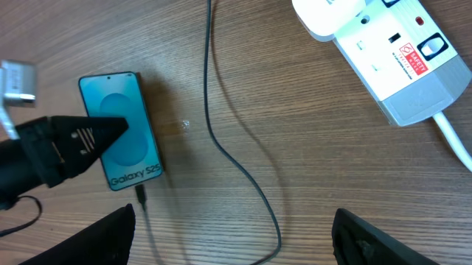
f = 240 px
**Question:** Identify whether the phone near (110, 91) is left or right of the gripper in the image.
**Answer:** left

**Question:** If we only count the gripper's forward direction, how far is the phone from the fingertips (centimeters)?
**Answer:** 22.2cm

